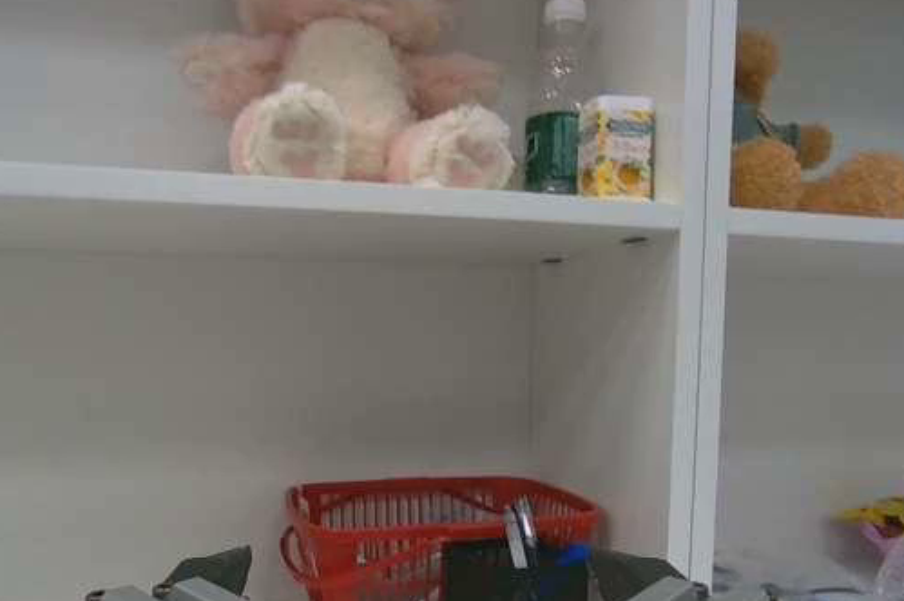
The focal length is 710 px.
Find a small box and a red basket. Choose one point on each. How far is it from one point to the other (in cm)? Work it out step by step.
Small box: pixel (618, 125), depth ≈ 50.2 cm
Red basket: pixel (365, 542), depth ≈ 50.5 cm
Difference across the image ≈ 34.8 cm
Depth difference = 50.5 − 50.2 = 0.3 cm
Distance = √(difference across the image² + depth difference²) = √(34.8² + 0.3²) = 34.8 cm
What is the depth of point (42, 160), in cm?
60.6
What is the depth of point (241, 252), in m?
0.620
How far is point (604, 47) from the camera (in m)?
0.579
